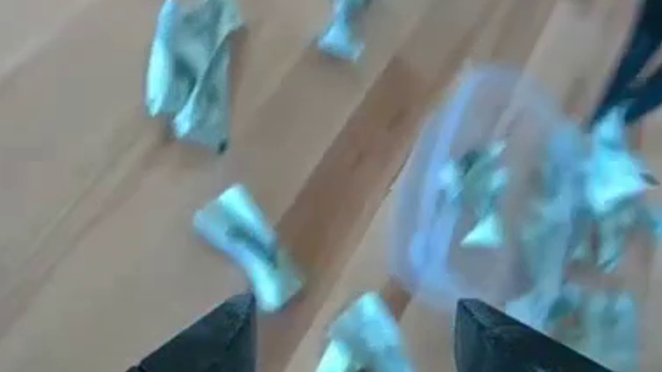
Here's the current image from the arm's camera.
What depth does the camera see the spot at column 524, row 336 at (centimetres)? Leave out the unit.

9.0

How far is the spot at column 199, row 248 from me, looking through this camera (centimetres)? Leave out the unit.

26.5

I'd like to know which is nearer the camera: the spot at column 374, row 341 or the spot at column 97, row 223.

spot at column 97, row 223

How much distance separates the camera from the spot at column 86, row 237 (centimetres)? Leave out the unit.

24.0

